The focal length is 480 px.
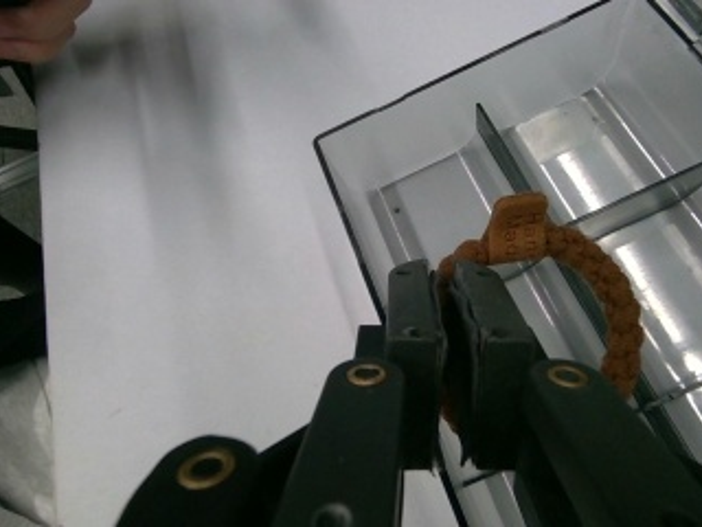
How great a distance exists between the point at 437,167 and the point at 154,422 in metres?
0.16

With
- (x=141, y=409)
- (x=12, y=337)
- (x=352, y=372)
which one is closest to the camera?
(x=352, y=372)

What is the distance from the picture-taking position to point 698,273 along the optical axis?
0.15 meters

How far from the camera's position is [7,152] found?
4.420 ft

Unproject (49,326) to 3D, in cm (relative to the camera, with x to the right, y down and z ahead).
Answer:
(-14.2, 3.0, 23.7)

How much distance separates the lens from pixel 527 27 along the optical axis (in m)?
0.21

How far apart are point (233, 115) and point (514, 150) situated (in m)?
0.14

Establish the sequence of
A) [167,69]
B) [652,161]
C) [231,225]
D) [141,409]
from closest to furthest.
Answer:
[652,161]
[141,409]
[231,225]
[167,69]

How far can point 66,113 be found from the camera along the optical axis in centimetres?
29.3

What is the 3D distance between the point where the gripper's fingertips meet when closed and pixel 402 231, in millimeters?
87

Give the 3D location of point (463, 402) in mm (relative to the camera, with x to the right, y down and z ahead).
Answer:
(19, 23, 78)

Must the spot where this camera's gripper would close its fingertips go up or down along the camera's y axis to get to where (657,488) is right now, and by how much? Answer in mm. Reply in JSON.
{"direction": "down", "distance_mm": 16}

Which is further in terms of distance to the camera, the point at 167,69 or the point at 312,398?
the point at 167,69

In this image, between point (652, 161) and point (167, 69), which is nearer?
point (652, 161)

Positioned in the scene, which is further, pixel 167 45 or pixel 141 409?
pixel 167 45

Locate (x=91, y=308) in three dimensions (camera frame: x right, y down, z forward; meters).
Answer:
(-0.121, 0.021, 0.233)

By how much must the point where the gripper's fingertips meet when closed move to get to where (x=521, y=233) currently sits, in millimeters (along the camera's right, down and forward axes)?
(14, -12, -23)

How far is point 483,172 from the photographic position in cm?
19.3

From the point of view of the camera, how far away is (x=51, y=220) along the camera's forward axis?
0.26 meters

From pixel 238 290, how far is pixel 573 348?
13.7 centimetres

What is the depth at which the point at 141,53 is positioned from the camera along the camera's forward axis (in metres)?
0.29

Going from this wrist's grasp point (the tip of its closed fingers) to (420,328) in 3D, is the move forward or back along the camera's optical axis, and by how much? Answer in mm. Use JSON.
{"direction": "back", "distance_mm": 36}

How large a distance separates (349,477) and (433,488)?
0.12m

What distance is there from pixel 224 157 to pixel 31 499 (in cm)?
26.7

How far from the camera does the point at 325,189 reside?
0.709ft

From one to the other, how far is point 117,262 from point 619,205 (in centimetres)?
21.9

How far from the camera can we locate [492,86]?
17.2 cm
